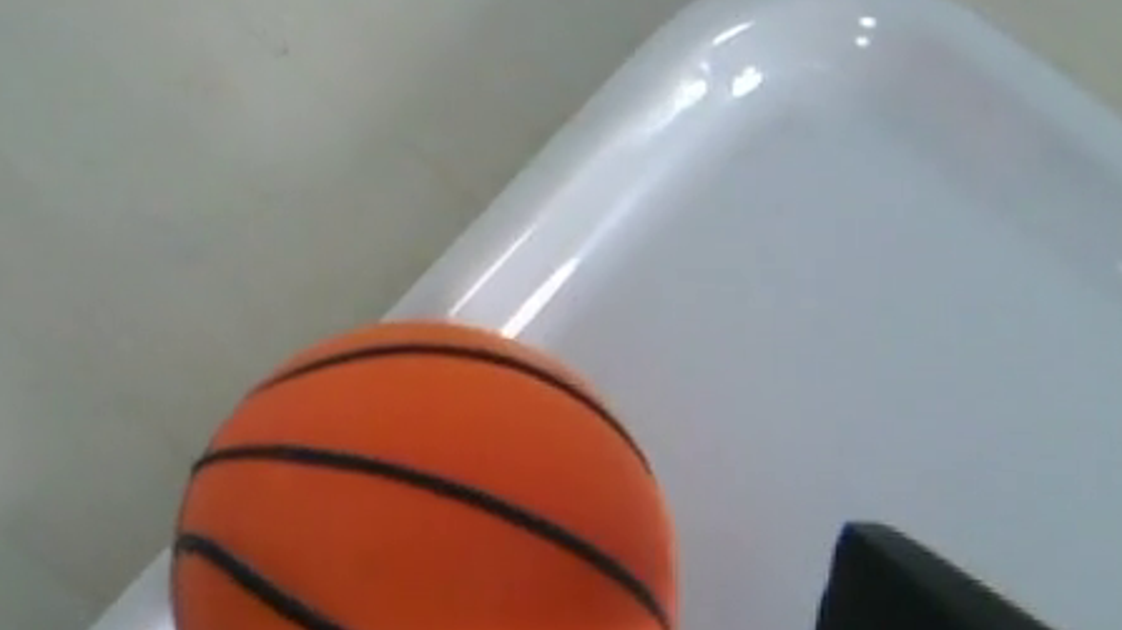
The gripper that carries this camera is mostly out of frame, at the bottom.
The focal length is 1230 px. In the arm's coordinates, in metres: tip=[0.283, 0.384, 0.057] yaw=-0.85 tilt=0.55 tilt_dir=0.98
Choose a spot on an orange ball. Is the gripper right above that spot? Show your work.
Orange ball: pixel (425, 578)
Going straight down, the gripper lands at: (387, 613)
Gap right in the picture ≈ 0.003 m
Gap up in the picture ≈ 0.004 m
Picture right, in the arm's axes = (cos(yaw), sin(yaw)) = (cos(-0.85), sin(-0.85)) = (0.660, -0.751)
Picture up, in the arm's axes = (-sin(yaw), cos(yaw)) = (0.751, 0.660)
Move = gap right × picture right + gap up × picture up = 0.003 × (0.660, -0.751) + 0.004 × (0.751, 0.660) = (0.005, 0.000) m
New position = tip + move = (0.283, 0.384) + (0.005, 0.000) = (0.288, 0.384) m
Length of the move = √(0.005² + 0.000²) = 0.005 m
Lined up (within 0.02 m)? 0.005 < 0.02, so yes
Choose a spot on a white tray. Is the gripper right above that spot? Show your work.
White tray: pixel (897, 292)
Going straight down, the gripper lands at: (387, 613)
Gap right in the picture ≈ 0.067 m
Gap up in the picture ≈ 0.045 m
Picture right, in the arm's axes = (cos(yaw), sin(yaw)) = (cos(-0.85), sin(-0.85)) = (0.660, -0.751)
Picture up, in the arm's axes = (-sin(yaw), cos(yaw)) = (0.751, 0.660)
Move = gap right × picture right + gap up × picture up = 0.067 × (0.660, -0.751) + 0.045 × (0.751, 0.660) = (0.078, -0.021) m
New position = tip + move = (0.283, 0.384) + (0.078, -0.021) = (0.361, 0.363) m
Length of the move = √(0.078² + (-0.021)²) = 0.081 m
Lined up (within 0.02 m)? 0.081 ≥ 0.02, so no
